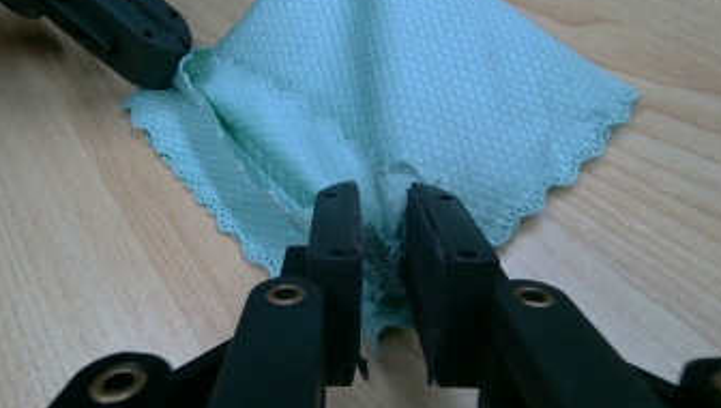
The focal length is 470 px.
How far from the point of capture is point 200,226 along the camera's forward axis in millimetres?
136

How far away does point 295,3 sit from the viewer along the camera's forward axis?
0.523ft

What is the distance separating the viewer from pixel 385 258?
103mm

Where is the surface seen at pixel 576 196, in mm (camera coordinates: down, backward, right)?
(-2, -131, 60)

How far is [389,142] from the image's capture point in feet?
0.410

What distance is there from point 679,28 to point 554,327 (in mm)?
156

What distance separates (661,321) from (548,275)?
0.086 feet

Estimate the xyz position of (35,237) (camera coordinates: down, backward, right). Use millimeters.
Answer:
(10, -139, -100)

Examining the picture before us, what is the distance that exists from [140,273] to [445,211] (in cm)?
9.0

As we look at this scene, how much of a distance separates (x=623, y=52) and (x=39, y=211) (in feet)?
0.658

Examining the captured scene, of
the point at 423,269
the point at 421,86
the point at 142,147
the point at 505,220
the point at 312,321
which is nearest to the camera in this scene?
the point at 312,321

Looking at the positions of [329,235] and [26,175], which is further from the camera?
[26,175]

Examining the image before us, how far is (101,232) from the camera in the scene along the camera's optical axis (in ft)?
0.452

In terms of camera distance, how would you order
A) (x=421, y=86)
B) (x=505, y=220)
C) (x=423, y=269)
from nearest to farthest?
(x=423, y=269) < (x=505, y=220) < (x=421, y=86)

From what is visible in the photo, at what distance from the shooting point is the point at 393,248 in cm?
10.2

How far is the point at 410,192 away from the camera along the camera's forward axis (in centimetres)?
9.7

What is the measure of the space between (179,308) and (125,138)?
72mm

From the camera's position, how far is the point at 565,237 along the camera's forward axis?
124mm

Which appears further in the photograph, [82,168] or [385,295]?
[82,168]

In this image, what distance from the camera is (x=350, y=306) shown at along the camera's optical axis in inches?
2.92

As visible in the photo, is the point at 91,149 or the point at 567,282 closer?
the point at 567,282

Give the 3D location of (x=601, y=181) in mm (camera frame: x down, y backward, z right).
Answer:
(-6, -133, 68)

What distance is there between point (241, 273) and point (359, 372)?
0.133 feet
